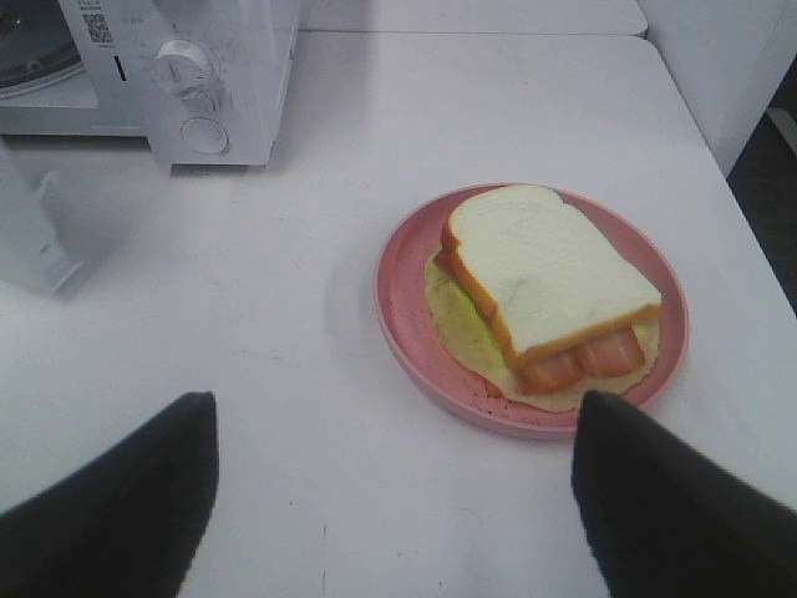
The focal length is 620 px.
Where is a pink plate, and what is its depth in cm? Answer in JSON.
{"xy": [452, 385], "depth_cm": 39.6}
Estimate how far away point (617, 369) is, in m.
0.39
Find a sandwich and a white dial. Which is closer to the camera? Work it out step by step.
Sandwich: pixel (538, 305), depth ≈ 38.3 cm
White dial: pixel (183, 71), depth ≈ 43.1 cm
Comparison: 38.3 < 43.1
Answer: sandwich
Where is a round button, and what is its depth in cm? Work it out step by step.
Pixel: (203, 133)
Opposite edges: (182, 135), (227, 135)
Apparent size = 227 − 182 = 45 px
True size ≈ 3.5 cm
Depth = focal length × true size / apparent size = 620 × 3.5 / 45 = 48.2 cm
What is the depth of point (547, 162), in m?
0.55
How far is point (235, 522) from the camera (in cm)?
34.9
